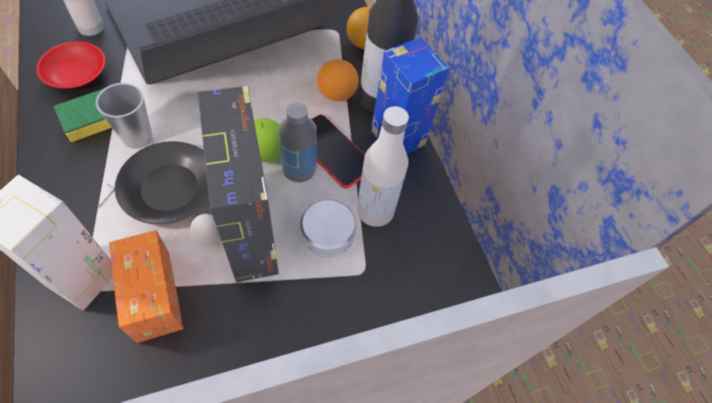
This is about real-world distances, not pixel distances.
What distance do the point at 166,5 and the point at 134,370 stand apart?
0.701 meters

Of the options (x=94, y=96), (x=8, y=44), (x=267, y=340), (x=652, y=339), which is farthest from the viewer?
(x=8, y=44)

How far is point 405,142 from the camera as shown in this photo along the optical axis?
0.841 m

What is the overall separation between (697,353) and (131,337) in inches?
59.06

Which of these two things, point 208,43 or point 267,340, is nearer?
point 267,340

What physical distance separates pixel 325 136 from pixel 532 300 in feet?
1.722

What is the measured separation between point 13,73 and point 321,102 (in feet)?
4.707

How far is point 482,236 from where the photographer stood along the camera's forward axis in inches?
46.28

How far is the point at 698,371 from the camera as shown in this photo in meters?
1.411

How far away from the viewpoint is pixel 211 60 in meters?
0.920

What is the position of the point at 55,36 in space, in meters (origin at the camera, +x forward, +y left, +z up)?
(0.956, 0.565, 0.310)

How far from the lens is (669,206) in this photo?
0.640 m

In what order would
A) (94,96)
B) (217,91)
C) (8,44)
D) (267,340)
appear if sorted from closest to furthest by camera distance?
1. (217,91)
2. (267,340)
3. (94,96)
4. (8,44)

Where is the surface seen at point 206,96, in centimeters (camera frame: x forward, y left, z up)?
(62.9, 18.5, 12.9)

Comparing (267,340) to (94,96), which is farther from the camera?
(94,96)

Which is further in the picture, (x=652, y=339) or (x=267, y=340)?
(x=652, y=339)

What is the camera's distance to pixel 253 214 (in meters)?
0.582

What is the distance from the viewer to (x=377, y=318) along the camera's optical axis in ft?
2.381

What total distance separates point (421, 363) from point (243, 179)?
27.5cm

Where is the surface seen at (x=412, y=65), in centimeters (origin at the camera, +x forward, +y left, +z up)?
(72.8, -8.1, 19.5)

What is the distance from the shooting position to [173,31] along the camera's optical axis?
0.966 metres

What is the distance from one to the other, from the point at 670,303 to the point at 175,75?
1.489 metres

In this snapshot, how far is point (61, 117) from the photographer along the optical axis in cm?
82.6
